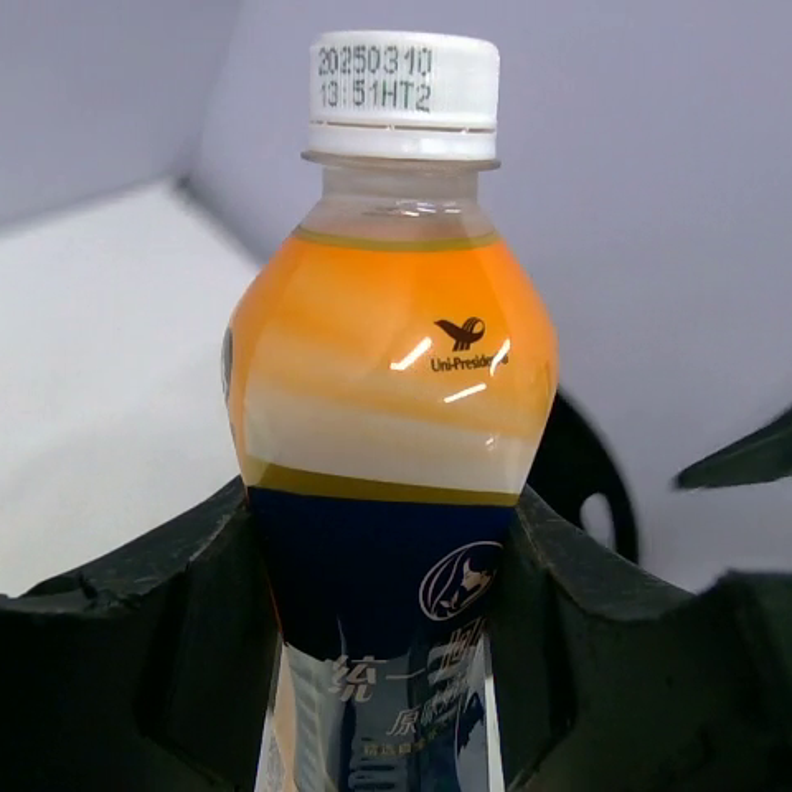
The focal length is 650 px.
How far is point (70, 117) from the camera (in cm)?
54.6
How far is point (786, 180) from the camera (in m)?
0.472
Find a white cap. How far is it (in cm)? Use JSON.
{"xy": [393, 94], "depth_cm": 9.2}
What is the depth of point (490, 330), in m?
0.095
